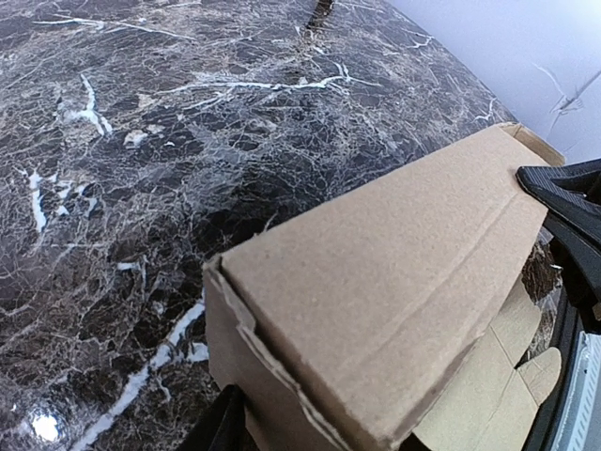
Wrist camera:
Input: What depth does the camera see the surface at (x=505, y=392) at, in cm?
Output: ~17.7 cm.
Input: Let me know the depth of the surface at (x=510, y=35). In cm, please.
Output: ~46.4 cm.
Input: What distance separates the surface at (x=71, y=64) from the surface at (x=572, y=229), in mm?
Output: ~326 mm.
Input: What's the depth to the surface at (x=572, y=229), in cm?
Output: ~10.2 cm.
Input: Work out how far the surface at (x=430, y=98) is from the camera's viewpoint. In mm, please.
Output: ~349 mm.
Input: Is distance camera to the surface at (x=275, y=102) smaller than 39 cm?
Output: Yes.
